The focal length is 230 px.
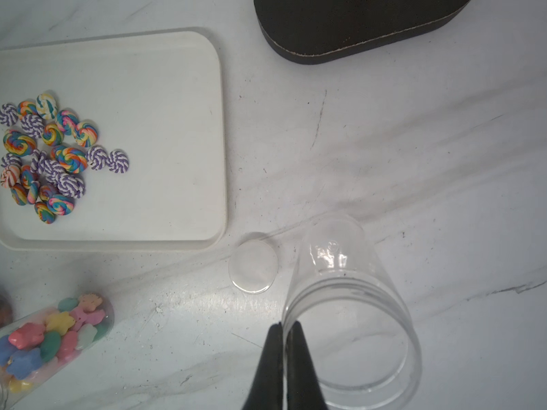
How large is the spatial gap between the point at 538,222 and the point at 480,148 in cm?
9.1

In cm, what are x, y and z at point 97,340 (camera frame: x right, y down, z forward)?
(-21.2, 15.3, 29.0)

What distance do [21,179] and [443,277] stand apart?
1.663ft

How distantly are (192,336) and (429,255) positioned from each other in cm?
29.0

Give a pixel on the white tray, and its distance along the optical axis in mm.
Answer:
[165, 142], 272 mm

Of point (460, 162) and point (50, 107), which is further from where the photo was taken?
point (50, 107)

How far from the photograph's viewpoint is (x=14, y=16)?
0.292 meters

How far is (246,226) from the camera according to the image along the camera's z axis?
26.7 centimetres

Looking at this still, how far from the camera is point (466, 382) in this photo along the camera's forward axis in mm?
240

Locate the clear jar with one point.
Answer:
(349, 302)

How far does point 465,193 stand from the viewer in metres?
0.226

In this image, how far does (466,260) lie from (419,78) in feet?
0.599

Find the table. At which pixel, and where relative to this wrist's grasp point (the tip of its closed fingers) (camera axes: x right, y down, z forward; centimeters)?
(428, 142), offset (15.5, -11.1, 13.3)

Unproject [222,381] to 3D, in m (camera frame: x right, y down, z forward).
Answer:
(-0.063, 0.204, 0.288)

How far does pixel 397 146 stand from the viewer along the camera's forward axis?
23.4cm

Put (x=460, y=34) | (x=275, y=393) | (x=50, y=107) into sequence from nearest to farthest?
(x=275, y=393), (x=460, y=34), (x=50, y=107)

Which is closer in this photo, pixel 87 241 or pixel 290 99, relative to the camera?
pixel 290 99

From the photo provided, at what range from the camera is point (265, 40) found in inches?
9.71

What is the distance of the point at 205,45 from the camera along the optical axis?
0.834 ft

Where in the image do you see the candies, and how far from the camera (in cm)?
[71,159], 28.2 cm

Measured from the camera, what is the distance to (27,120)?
28.8 centimetres
